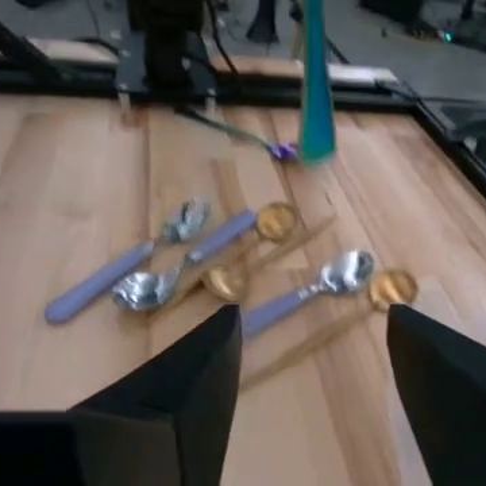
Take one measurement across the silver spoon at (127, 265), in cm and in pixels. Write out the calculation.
True size ≈ 16.4 cm
Edge pixels: (51, 321), (209, 205)
Size in pixels = sqrt((209 - 51)^2 + (321 - 205)^2) = 196 px
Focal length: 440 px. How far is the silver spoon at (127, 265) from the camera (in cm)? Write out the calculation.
Distance from the camera = focal length * true size / size in pixels = 440 * 16.4 / 196 = 36.8 cm
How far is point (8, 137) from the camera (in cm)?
45.1
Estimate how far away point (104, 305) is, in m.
0.32
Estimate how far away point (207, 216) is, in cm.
40.8
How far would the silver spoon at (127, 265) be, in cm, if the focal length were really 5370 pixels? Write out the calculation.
Distance from the camera = focal length * true size / size in pixels = 5370 * 16.4 / 196 = 449.3 cm
